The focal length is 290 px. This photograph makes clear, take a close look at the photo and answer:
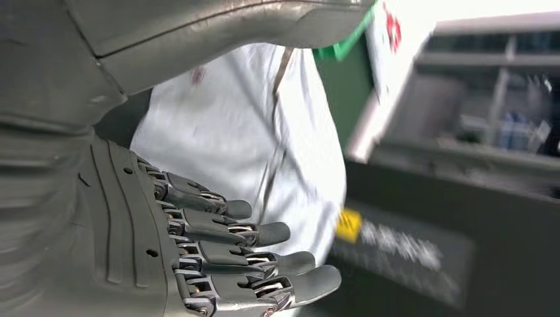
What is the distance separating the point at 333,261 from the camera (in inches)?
9.20

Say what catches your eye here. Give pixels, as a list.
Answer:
- parcel (264, 125)
